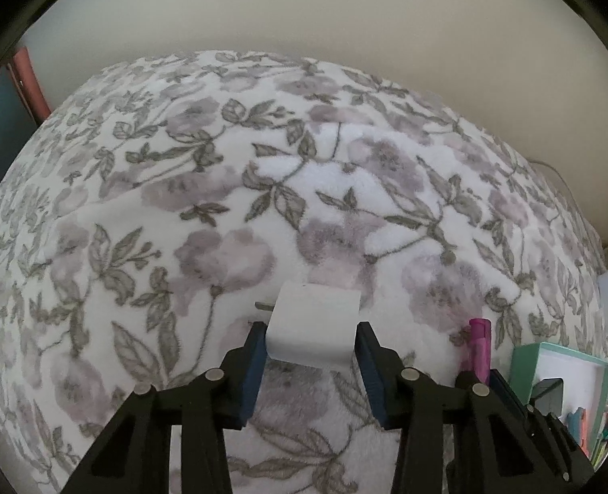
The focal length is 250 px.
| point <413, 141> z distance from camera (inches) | 8.7 |
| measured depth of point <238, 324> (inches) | 5.5 |
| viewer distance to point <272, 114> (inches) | 8.8 |
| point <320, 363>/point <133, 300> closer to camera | point <320, 363> |
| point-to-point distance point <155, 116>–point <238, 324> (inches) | 10.2 |
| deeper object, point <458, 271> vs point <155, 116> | point <155, 116> |
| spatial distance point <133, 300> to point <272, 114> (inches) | 8.2 |
